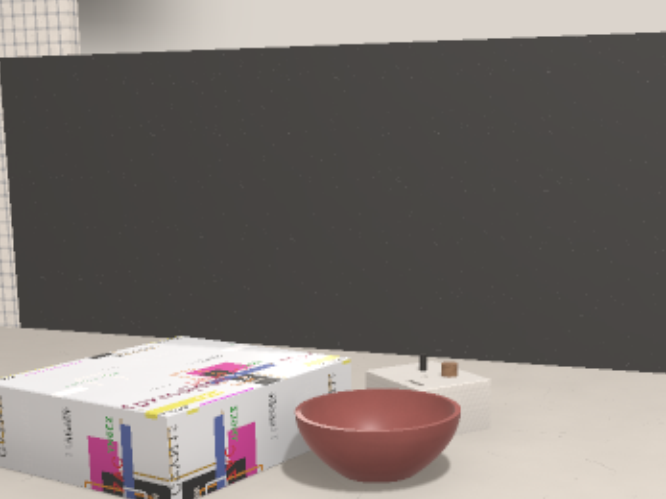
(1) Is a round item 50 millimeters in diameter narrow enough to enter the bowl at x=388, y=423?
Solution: yes
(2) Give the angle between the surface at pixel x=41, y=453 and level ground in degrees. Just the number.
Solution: 90
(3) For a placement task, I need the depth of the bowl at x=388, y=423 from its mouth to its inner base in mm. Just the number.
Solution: 38
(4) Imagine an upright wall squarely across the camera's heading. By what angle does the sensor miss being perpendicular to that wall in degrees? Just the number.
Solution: 84
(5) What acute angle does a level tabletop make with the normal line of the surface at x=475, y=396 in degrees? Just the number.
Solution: 0
